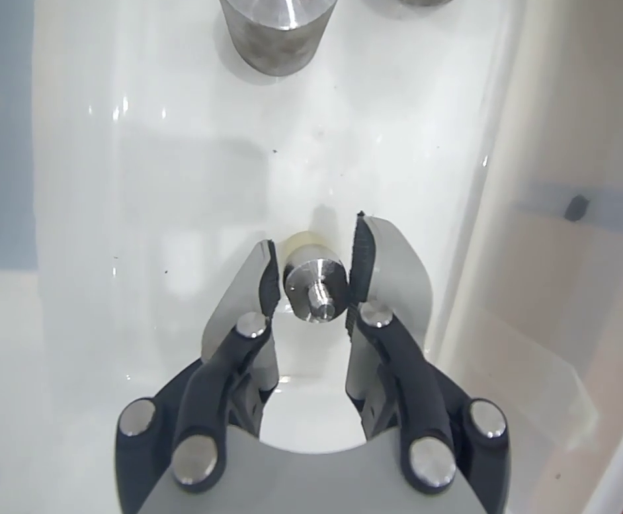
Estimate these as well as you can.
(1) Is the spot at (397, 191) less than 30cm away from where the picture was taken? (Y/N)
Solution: Y
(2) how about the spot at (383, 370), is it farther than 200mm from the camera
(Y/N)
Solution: N
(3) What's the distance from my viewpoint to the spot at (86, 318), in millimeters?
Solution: 157mm
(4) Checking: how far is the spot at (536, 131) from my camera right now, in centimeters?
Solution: 12.5cm
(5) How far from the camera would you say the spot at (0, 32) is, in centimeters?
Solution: 11.5cm
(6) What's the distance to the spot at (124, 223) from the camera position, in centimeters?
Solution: 14.5cm
